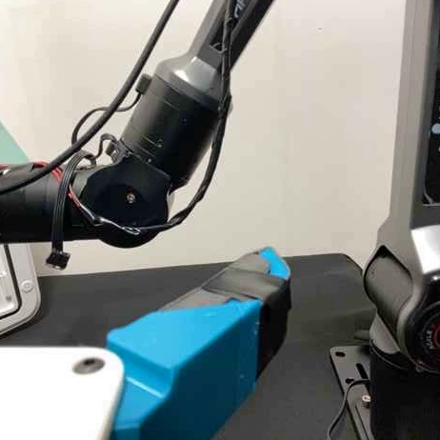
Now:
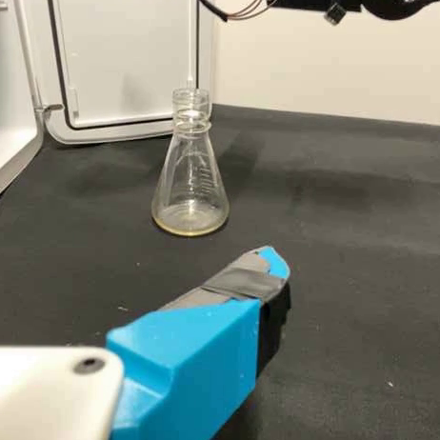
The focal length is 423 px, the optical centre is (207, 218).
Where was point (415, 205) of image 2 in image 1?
[258, 391]
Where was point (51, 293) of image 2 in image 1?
out of view
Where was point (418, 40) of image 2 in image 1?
[243, 185]
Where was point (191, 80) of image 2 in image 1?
[5, 275]
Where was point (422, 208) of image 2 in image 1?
[265, 394]
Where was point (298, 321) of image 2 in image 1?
out of view
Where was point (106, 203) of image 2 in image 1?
out of view
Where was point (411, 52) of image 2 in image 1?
[240, 196]
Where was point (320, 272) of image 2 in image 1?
out of view
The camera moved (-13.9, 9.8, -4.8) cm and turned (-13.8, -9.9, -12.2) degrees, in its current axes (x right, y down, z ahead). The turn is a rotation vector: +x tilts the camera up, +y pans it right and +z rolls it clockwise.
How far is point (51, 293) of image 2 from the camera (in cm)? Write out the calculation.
Match in image 1: out of view, so can't triangulate
Depth ≈ 33.8 cm
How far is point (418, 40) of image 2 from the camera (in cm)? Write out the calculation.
Match in image 1: (243, 185)
Lens distortion: too large to triangulate
Depth ≈ 70.7 cm
